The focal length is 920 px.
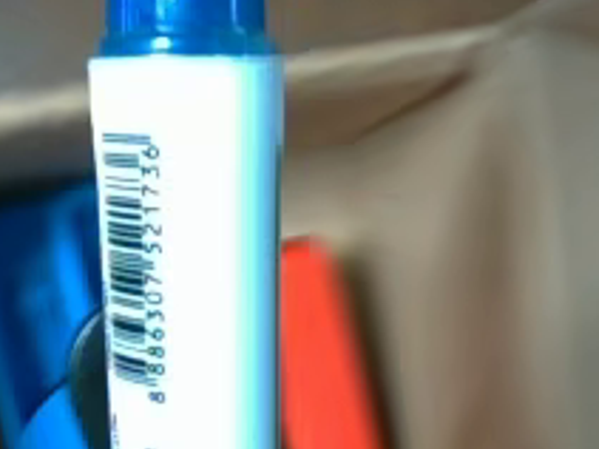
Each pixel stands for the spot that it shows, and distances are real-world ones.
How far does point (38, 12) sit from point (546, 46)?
13.6 centimetres

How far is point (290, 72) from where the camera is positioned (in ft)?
0.494

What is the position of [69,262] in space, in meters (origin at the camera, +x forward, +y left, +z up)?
(0.218, 0.055, -0.009)

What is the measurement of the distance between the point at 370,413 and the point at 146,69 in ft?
0.530

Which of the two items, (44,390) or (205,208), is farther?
(44,390)

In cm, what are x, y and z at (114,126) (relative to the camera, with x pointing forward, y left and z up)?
(7.1, 1.4, 0.7)

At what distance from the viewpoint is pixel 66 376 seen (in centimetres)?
21.4

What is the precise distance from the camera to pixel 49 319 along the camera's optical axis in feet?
0.709

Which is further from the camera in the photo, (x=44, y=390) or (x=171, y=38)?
(x=44, y=390)

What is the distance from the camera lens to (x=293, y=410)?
212 millimetres

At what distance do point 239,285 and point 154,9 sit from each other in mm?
22

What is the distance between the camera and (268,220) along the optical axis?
0.075m

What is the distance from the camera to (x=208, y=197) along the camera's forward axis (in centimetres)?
7.1

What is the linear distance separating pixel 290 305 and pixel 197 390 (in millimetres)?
137

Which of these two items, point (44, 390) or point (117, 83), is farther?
point (44, 390)

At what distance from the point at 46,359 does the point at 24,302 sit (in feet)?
0.048

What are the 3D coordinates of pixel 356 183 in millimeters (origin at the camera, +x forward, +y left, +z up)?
(250, -14, 10)

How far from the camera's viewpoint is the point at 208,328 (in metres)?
0.072

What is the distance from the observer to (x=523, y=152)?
168mm

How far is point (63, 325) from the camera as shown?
21.7 cm
